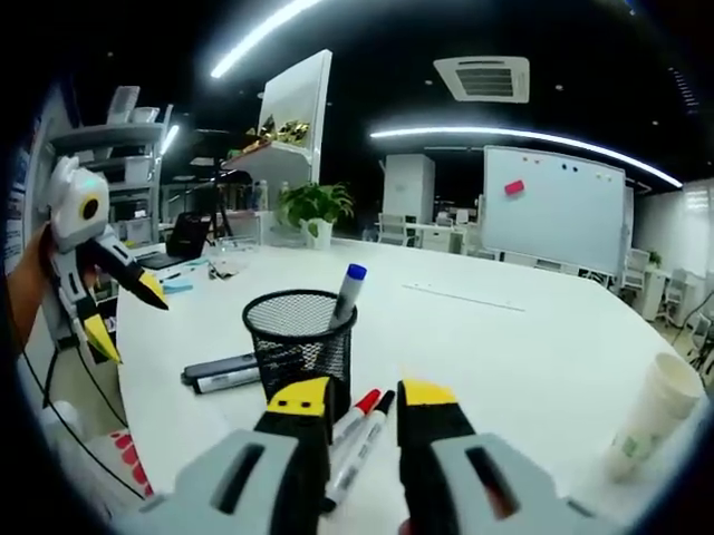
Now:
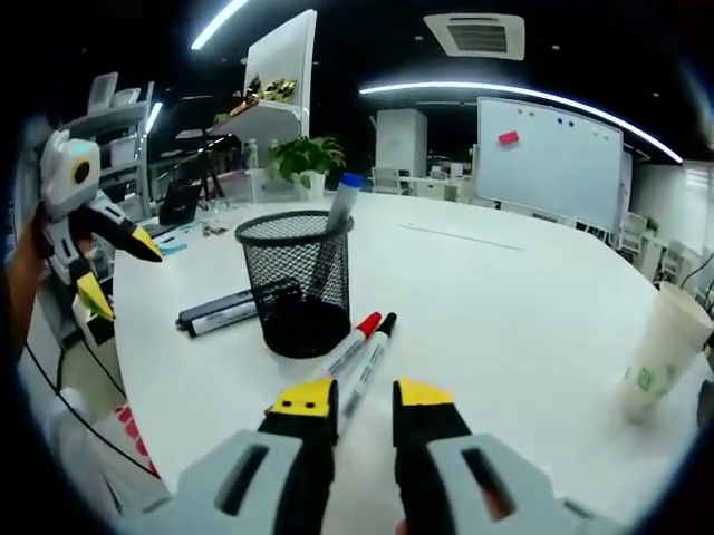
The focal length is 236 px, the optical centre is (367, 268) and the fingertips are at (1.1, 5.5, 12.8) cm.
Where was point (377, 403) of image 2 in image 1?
[372, 476]
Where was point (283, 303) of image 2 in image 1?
[287, 371]
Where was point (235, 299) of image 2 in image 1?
[240, 362]
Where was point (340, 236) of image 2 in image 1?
[344, 332]
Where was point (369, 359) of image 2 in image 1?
[367, 437]
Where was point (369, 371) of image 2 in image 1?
[367, 449]
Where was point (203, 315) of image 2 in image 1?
[209, 375]
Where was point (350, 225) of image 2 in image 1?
[354, 319]
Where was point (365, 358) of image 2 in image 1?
[363, 435]
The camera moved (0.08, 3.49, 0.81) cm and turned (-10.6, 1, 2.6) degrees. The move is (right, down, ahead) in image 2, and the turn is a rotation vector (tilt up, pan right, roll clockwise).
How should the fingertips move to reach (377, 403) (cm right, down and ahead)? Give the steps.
Same point in image 1: (372, 476)
Lens distortion: too large to triangulate
Depth: about 13.3 cm
Right of the camera: about 0.6 cm
Down from the camera: about 8.7 cm
From the fingertips = (right, down, depth) - fingertips = (0.6, 8.7, 13.3) - (1.1, 5.5, 12.8) = (-0.5, 3.2, 0.5) cm
Between the fingers? no
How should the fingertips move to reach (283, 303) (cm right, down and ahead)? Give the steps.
Same point in image 1: (287, 371)
Lens distortion: too large to triangulate
Depth: about 15.0 cm
Right of the camera: about -5.6 cm
Down from the camera: about 2.4 cm
From the fingertips = (right, down, depth) - fingertips = (-5.6, 2.4, 15.0) - (1.1, 5.5, 12.8) = (-6.7, -3.1, 2.2) cm
Between the fingers? no
